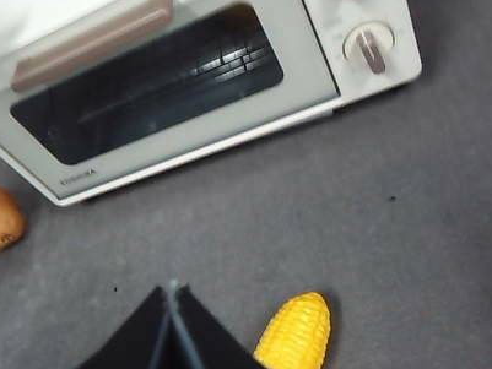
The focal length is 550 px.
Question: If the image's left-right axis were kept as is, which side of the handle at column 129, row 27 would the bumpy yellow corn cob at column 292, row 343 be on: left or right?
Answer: Right

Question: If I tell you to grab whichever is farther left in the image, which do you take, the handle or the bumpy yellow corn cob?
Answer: The handle

